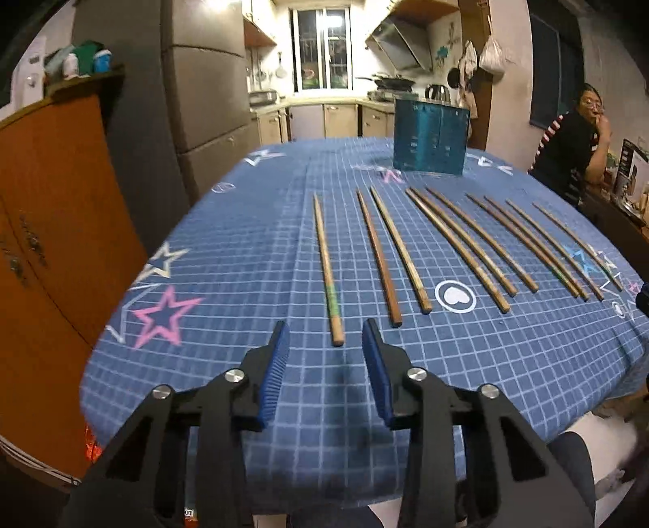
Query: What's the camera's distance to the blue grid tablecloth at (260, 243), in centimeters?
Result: Approximately 25.3 cm
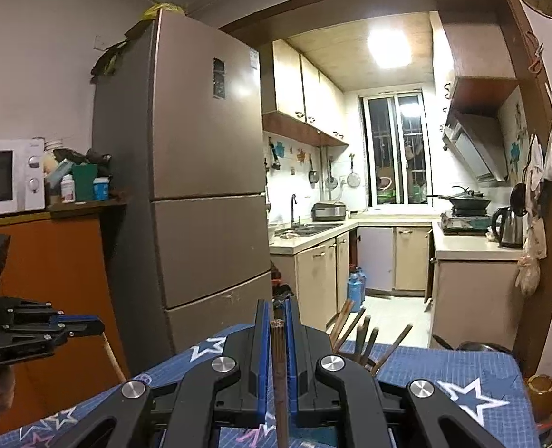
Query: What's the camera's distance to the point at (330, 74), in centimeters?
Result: Approximately 274.5 cm
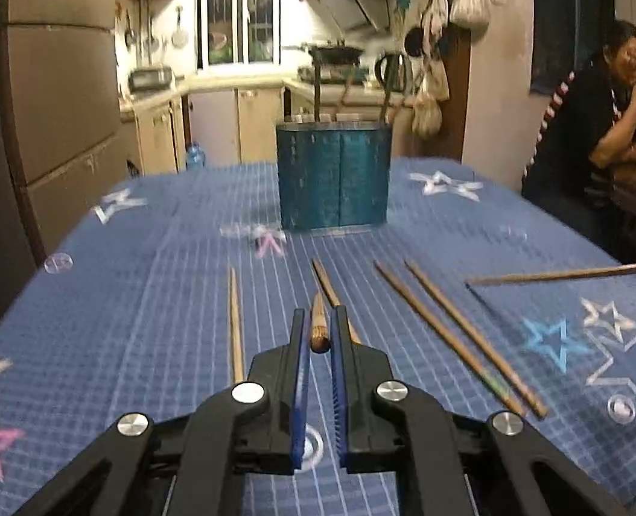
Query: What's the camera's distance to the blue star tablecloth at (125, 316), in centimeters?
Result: Approximately 32.6 cm
